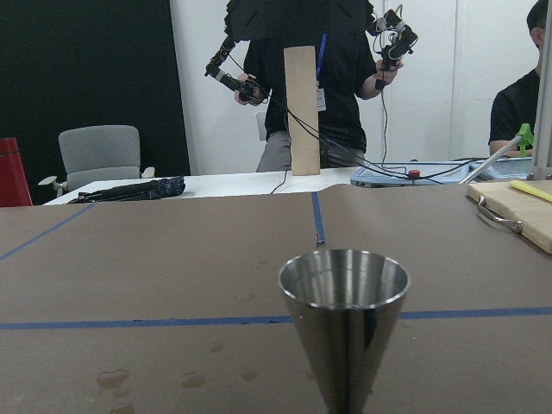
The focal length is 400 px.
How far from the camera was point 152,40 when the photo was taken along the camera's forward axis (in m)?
2.284

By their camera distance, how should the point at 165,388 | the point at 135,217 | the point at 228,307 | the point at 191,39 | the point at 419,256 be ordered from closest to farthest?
the point at 165,388
the point at 228,307
the point at 419,256
the point at 135,217
the point at 191,39

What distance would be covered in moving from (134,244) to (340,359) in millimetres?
439

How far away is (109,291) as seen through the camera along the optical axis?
1.330 ft

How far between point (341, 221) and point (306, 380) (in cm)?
31.4

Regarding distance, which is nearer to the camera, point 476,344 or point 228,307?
point 476,344

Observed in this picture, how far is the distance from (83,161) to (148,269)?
7.076 feet

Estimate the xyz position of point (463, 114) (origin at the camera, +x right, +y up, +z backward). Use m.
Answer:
(1.156, 0.587, -2.475)

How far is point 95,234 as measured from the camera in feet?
1.890

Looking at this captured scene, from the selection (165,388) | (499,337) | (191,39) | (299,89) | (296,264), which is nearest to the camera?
(296,264)

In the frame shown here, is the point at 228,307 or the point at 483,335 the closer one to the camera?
the point at 483,335

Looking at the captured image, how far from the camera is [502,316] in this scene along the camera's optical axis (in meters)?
0.316

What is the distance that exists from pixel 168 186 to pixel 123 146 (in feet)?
4.586

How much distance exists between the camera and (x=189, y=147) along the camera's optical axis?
2.536m

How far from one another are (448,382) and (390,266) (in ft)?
0.477

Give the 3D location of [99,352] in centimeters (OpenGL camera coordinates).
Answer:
(-13.6, -11.0, -30.9)

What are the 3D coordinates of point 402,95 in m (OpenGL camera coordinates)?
(0.774, 0.701, -2.465)

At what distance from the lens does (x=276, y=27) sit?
119.1cm

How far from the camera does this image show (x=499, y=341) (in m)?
0.288

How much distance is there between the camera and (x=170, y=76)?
2.340m

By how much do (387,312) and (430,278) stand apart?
275 mm

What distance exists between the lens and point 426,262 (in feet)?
1.367

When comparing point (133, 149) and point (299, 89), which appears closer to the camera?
point (299, 89)
